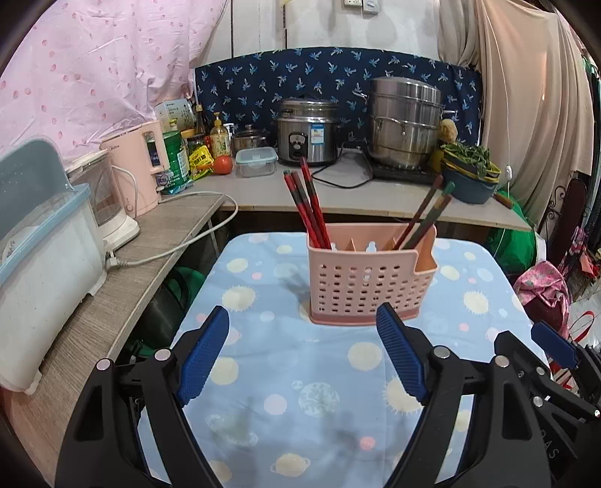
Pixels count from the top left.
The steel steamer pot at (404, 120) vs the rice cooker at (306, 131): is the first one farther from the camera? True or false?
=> False
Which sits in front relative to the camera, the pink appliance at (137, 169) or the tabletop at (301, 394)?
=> tabletop
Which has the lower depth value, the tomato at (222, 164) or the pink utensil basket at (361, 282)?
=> pink utensil basket
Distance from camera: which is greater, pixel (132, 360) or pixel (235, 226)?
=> pixel (235, 226)
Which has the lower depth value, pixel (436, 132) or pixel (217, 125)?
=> pixel (436, 132)
